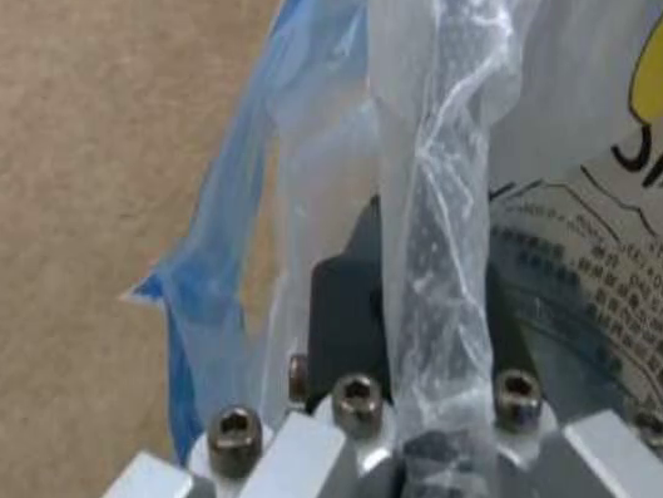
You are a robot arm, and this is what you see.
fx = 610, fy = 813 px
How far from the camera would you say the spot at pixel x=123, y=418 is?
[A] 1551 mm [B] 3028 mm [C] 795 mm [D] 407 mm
D
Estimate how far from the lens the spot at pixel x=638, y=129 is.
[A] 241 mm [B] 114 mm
A
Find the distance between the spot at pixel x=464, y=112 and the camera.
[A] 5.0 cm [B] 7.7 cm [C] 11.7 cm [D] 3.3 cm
C
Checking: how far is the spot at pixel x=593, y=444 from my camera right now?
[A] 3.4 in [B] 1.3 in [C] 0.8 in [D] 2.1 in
A
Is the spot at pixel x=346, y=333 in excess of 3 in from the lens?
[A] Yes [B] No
A
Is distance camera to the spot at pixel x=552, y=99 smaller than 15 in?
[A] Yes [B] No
A
